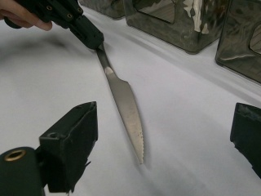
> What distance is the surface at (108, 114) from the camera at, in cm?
17.8 cm
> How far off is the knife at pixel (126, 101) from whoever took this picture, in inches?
7.3 in
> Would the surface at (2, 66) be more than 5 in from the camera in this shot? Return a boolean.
True
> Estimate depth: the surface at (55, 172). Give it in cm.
6.6 cm
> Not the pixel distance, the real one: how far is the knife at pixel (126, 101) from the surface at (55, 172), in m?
0.124 m
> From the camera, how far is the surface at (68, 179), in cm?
6.6 cm
